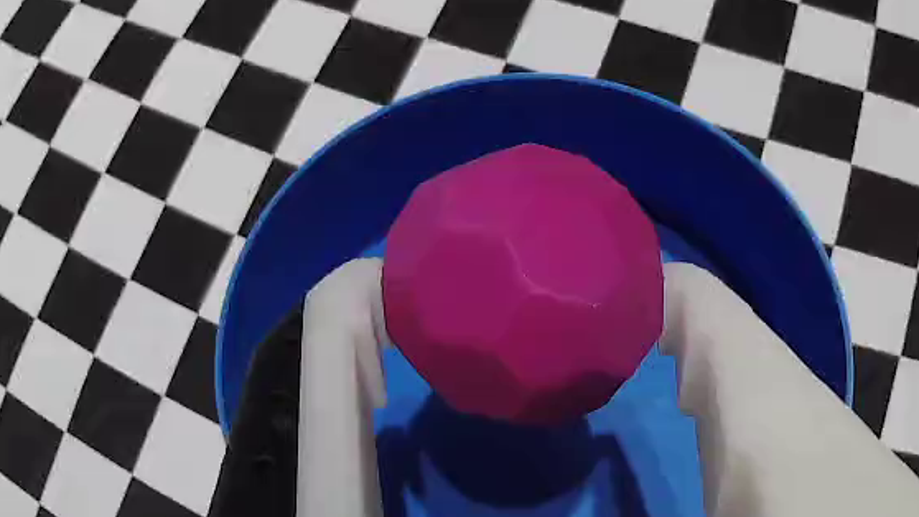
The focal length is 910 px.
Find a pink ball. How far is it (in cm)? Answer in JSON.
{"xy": [526, 267], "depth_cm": 10.1}
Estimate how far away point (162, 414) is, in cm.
16.0
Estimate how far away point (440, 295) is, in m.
0.104
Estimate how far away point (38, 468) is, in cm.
15.0
